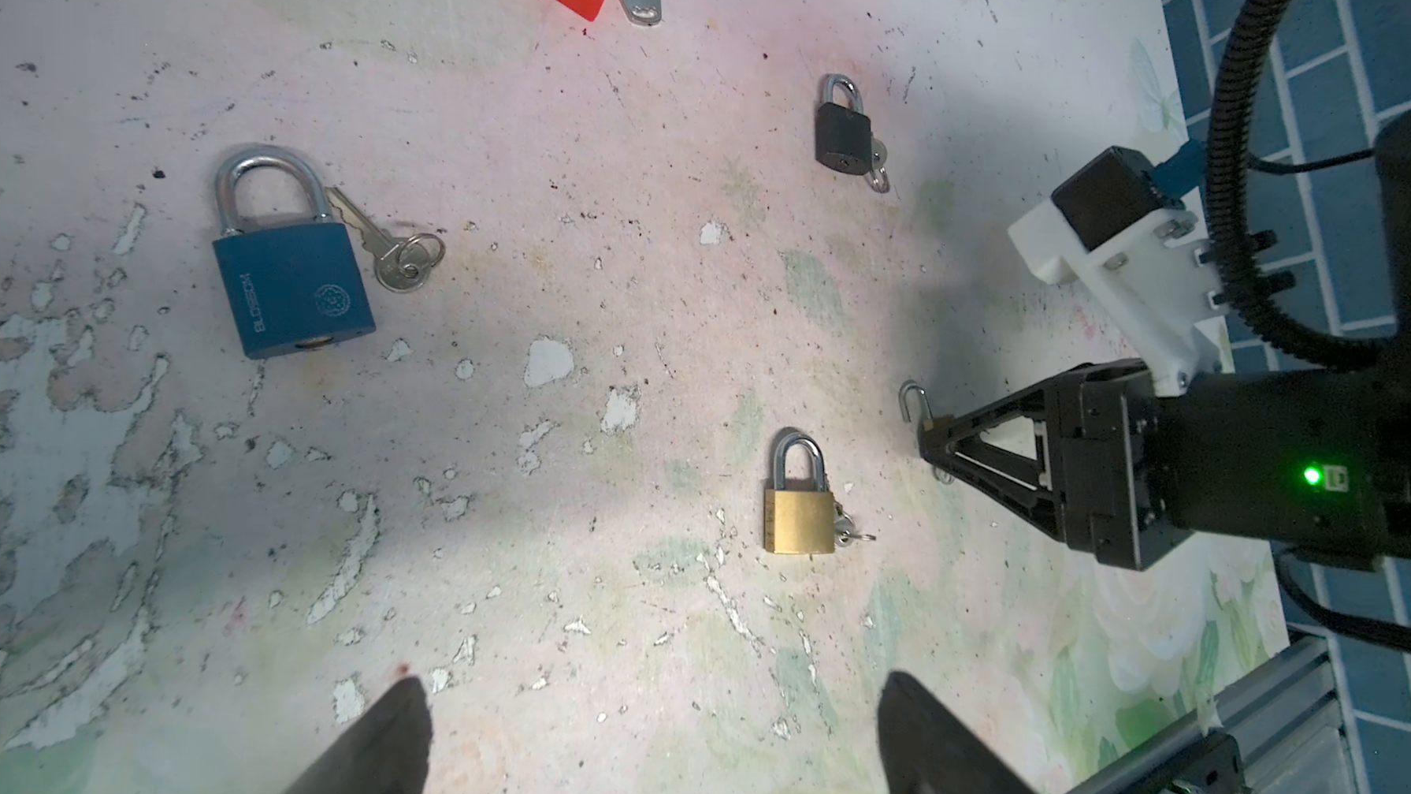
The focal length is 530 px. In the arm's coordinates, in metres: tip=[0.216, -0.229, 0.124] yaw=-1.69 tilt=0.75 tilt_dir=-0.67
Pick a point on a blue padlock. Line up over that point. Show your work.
Blue padlock: at (293, 281)
Going straight down, the gripper lands at: (504, 587)
Gap right in the image ~ -0.073 m
Gap up in the image ~ 0.095 m
Image right, in the arm's axes = (cos(yaw), sin(yaw)) = (cos(-1.69), sin(-1.69)) = (-0.119, -0.993)
Image up, in the arm's axes = (-sin(yaw), cos(yaw)) = (0.993, -0.119)
Move = gap right * image right + gap up * image up = -0.073 * (-0.119, -0.993) + 0.095 * (0.993, -0.119) = (0.103, 0.061) m
Target = tip + move = (0.216, -0.229) + (0.103, 0.061) = (0.319, -0.168) m
Length of the move = sqrt(0.103**2 + 0.061**2) = 0.120 m
Lined up before the move (within 0.02 m)? 0.120 >= 0.02, so no
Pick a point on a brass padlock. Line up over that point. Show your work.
Brass padlock: at (797, 512)
Going straight down, the gripper lands at: (504, 587)
Gap right in the image ~ 0.129 m
Gap up in the image ~ 0.023 m
Image right, in the arm's axes = (cos(yaw), sin(yaw)) = (cos(-1.69), sin(-1.69)) = (-0.119, -0.993)
Image up, in the arm's axes = (-sin(yaw), cos(yaw)) = (0.993, -0.119)
Move = gap right * image right + gap up * image up = 0.129 * (-0.119, -0.993) + 0.023 * (0.993, -0.119) = (0.007, -0.131) m
Target = tip + move = (0.216, -0.229) + (0.007, -0.131) = (0.223, -0.360) m
Length of the move = sqrt(0.007**2 + (-0.131)**2) = 0.131 m
Lined up before the move (within 0.02 m)? 0.131 >= 0.02, so no
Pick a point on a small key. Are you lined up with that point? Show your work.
Small key: at (403, 259)
Going straight down, the gripper lands at: (504, 587)
Gap right in the image ~ -0.041 m
Gap up in the image ~ 0.112 m
Image right, in the arm's axes = (cos(yaw), sin(yaw)) = (cos(-1.69), sin(-1.69)) = (-0.119, -0.993)
Image up, in the arm's axes = (-sin(yaw), cos(yaw)) = (0.993, -0.119)
Move = gap right * image right + gap up * image up = -0.041 * (-0.119, -0.993) + 0.112 * (0.993, -0.119) = (0.116, 0.027) m
Target = tip + move = (0.216, -0.229) + (0.116, 0.027) = (0.332, -0.202) m
Length of the move = sqrt(0.116**2 + 0.027**2) = 0.119 m
Lined up (within 0.02 m)? 0.119 >= 0.02, so no
